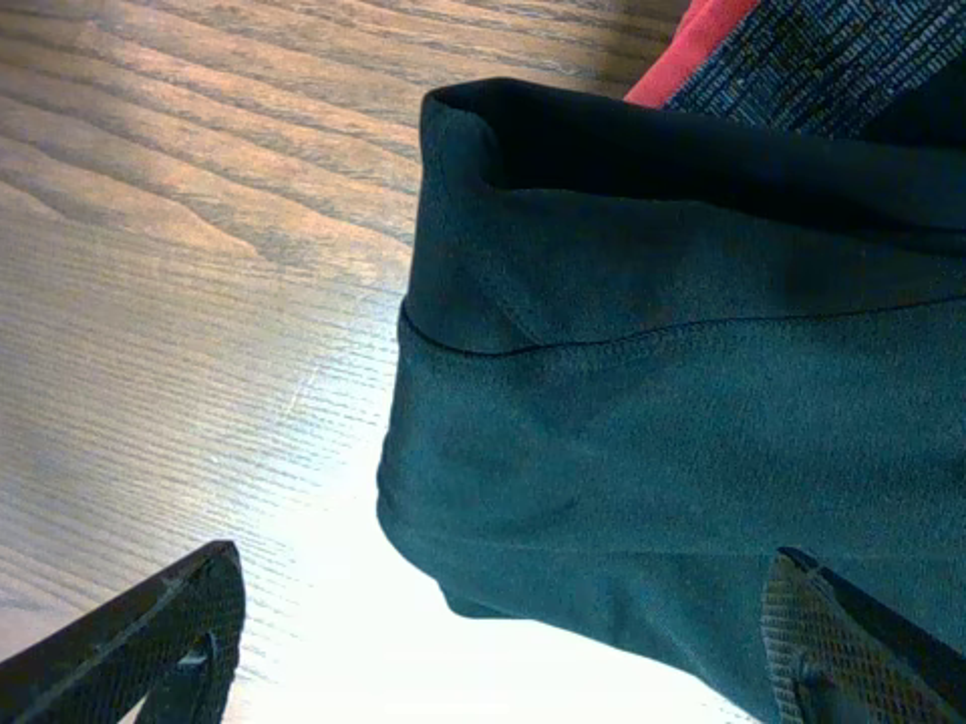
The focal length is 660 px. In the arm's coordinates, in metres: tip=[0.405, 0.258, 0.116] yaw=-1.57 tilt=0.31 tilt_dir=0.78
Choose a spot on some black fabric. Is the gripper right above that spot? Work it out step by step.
Black fabric: pixel (773, 340)
Going straight down, the gripper lands at: (565, 452)
Error right in the image ≈ 0.044 m
Error up in the image ≈ 0.028 m
Image right, in the arm's axes = (cos(yaw), sin(yaw)) = (cos(-1.57), sin(-1.57)) = (0.001, -1.000)
Image up, in the arm's axes = (-sin(yaw), cos(yaw)) = (1.000, 0.001)
Move = error right × image right + error up × image up = 0.044 × (0.001, -1.000) + 0.028 × (1.000, 0.001) = (0.028, -0.044) m
Goal = tip + move = (0.405, 0.258) + (0.028, -0.044) = (0.433, 0.214) m
Length of the move = √(0.028² + (-0.044)²) = 0.052 m
Lined up (within 0.02 m)? 0.052 ≥ 0.02, so no
